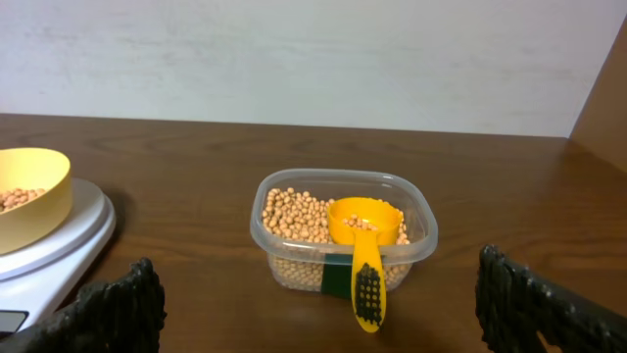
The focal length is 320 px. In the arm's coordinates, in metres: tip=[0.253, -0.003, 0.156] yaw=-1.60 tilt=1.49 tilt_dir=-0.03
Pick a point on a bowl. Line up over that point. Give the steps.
Bowl: pixel (33, 167)
Spot straight below the gripper: below the image
Offset right in the image ≈ -0.275 m
Offset up in the image ≈ 0.210 m
Image right, in the arm's axes = (cos(yaw), sin(yaw)) = (cos(-1.60), sin(-1.60)) = (-0.029, -1.000)
Image up, in the arm's axes = (-sin(yaw), cos(yaw)) = (1.000, -0.029)
Move = offset right * image right + offset up * image up = -0.275 * (-0.029, -1.000) + 0.210 * (1.000, -0.029) = (0.218, 0.269) m
Goal = tip + move = (0.253, -0.003) + (0.218, 0.269) = (0.471, 0.266) m
Length of the move = sqrt(0.218^2 + 0.269^2) = 0.346 m
Lined up to begin with (within 0.02 m)? 0.346 >= 0.02, so no
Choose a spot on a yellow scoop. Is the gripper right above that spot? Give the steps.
Yellow scoop: pixel (375, 211)
Spot straight below the gripper: below the image
Offset right in the image ≈ 0.068 m
Offset up in the image ≈ 0.191 m
Image right, in the arm's axes = (cos(yaw), sin(yaw)) = (cos(-1.60), sin(-1.60)) = (-0.029, -1.000)
Image up, in the arm's axes = (-sin(yaw), cos(yaw)) = (1.000, -0.029)
Move = offset right * image right + offset up * image up = 0.068 * (-0.029, -1.000) + 0.191 * (1.000, -0.029) = (0.189, -0.074) m
Goal = tip + move = (0.253, -0.003) + (0.189, -0.074) = (0.442, -0.077) m
Length of the move = sqrt(0.189^2 + (-0.074)^2) = 0.203 m
Lined up (within 0.02 m)? 0.203 >= 0.02, so no
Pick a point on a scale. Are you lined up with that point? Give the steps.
Scale: pixel (42, 269)
Spot straight below the gripper: below the image
Offset right in the image ≈ -0.222 m
Offset up in the image ≈ 0.127 m
Image right, in the arm's axes = (cos(yaw), sin(yaw)) = (cos(-1.60), sin(-1.60)) = (-0.029, -1.000)
Image up, in the arm's axes = (-sin(yaw), cos(yaw)) = (1.000, -0.029)
Move = offset right * image right + offset up * image up = -0.222 * (-0.029, -1.000) + 0.127 * (1.000, -0.029) = (0.133, 0.218) m
Goal = tip + move = (0.253, -0.003) + (0.133, 0.218) = (0.386, 0.215) m
Length of the move = sqrt(0.133^2 + 0.218^2) = 0.255 m
Lined up (within 0.02 m)? 0.255 >= 0.02, so no
